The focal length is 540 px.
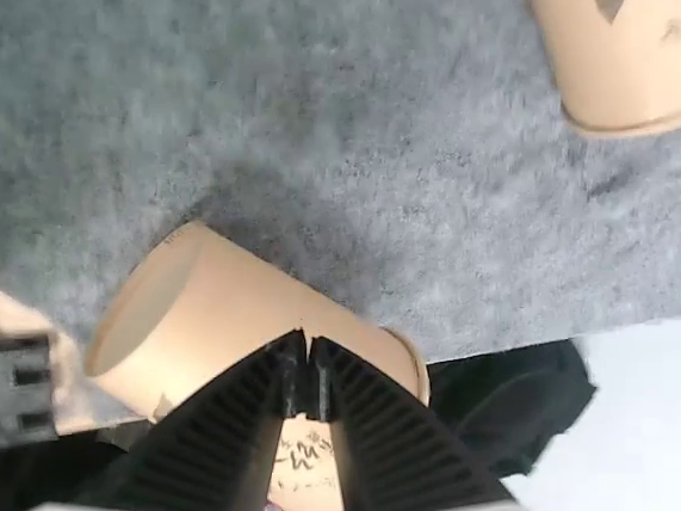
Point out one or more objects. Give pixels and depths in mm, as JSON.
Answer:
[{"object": "tipped cup", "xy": [197, 291], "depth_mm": 143}]

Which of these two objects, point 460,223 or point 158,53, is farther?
point 460,223

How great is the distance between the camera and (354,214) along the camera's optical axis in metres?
0.204

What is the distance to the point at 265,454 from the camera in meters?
0.103

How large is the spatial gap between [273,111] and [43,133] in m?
0.066

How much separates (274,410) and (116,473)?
0.112ft

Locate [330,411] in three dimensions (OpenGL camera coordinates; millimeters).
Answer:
(-2, -34, -116)

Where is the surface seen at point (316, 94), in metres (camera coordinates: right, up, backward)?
(-0.008, 0.053, -0.179)

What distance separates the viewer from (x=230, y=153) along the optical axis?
17.4cm

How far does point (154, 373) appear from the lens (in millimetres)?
140

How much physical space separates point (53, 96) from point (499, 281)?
0.195 m

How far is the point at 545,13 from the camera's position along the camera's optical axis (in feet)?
0.624

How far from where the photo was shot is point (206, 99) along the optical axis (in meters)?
0.165

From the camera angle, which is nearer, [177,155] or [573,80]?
[177,155]

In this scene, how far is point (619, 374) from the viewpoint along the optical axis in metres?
0.739

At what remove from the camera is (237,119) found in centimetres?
17.1

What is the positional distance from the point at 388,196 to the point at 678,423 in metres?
0.683

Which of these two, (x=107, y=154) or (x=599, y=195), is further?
(x=599, y=195)
